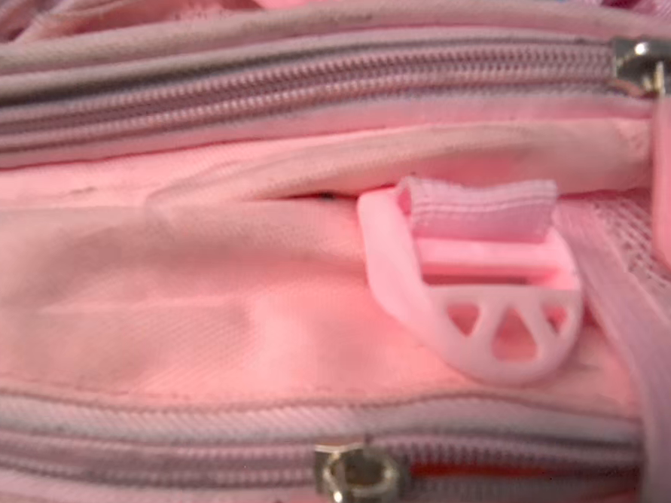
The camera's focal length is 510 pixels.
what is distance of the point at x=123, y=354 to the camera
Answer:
About 8 cm.
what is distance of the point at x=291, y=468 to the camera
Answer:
About 8 cm.
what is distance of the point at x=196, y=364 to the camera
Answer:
About 8 cm.
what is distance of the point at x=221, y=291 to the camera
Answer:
About 9 cm.
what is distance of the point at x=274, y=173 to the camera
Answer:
About 10 cm.
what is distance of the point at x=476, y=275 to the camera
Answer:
About 9 cm.
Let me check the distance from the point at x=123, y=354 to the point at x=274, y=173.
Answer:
About 4 cm.
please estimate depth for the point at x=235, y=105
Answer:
About 11 cm.
